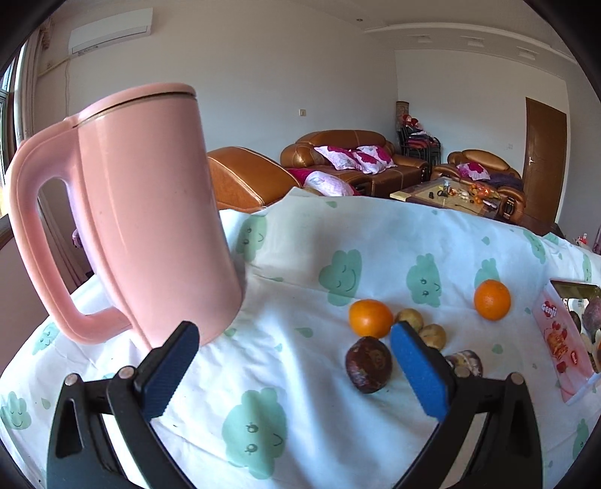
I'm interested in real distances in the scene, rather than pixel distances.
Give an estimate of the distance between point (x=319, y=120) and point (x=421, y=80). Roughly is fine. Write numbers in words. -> Two thousand six hundred twenty-three millimetres
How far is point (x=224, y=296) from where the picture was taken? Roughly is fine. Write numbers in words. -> Two hundred six millimetres
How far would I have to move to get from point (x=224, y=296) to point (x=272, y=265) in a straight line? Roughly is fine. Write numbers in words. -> Seventy-five millimetres
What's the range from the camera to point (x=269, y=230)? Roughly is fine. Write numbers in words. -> Two hundred sixty-nine millimetres
